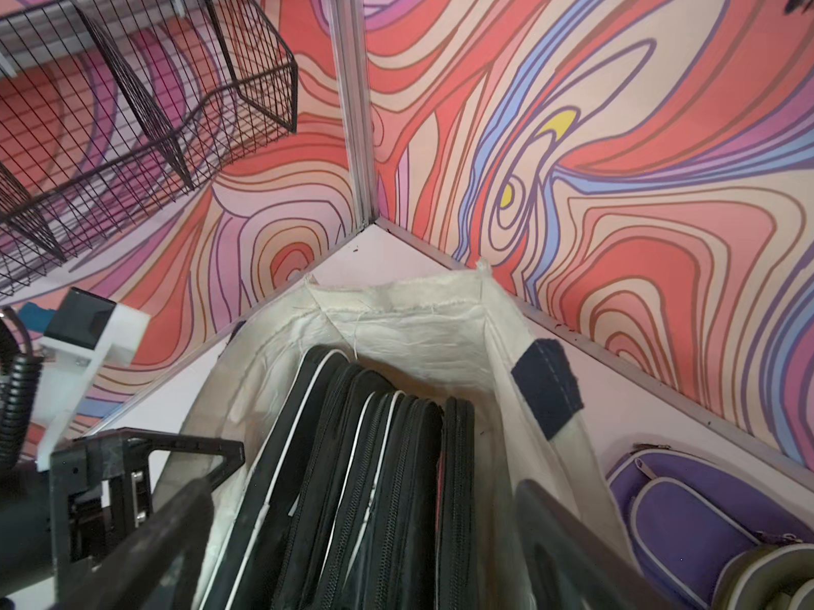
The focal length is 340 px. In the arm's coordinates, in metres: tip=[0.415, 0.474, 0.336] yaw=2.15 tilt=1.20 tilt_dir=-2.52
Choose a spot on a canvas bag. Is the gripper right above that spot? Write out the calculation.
Canvas bag: at (439, 331)
Where the gripper would land: (384, 573)
Error right in the image ≈ 0.049 m
Error up in the image ≈ 0.139 m
Image right, in the arm's axes = (cos(yaw), sin(yaw)) = (cos(2.15), sin(2.15)) = (-0.547, 0.837)
Image up, in the arm's axes = (-sin(yaw), cos(yaw)) = (-0.837, -0.547)
Move = error right * image right + error up * image up = 0.049 * (-0.547, 0.837) + 0.139 * (-0.837, -0.547) = (-0.143, -0.035) m
Goal = tip + move = (0.415, 0.474) + (-0.143, -0.035) = (0.272, 0.439) m
Length of the move = sqrt((-0.143)^2 + (-0.035)^2) = 0.147 m
Lined up (within 0.02 m)? 0.147 >= 0.02, so no
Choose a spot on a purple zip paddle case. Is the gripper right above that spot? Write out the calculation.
Purple zip paddle case: at (697, 515)
Where the gripper would land: (384, 573)
Error right in the image ≈ 0.283 m
Error up in the image ≈ 0.054 m
Image right, in the arm's axes = (cos(yaw), sin(yaw)) = (cos(2.15), sin(2.15)) = (-0.547, 0.837)
Image up, in the arm's axes = (-sin(yaw), cos(yaw)) = (-0.837, -0.547)
Move = error right * image right + error up * image up = 0.283 * (-0.547, 0.837) + 0.054 * (-0.837, -0.547) = (-0.200, 0.207) m
Goal = tip + move = (0.415, 0.474) + (-0.200, 0.207) = (0.215, 0.681) m
Length of the move = sqrt((-0.200)^2 + 0.207^2) = 0.288 m
Lined up (within 0.02 m)? 0.288 >= 0.02, so no
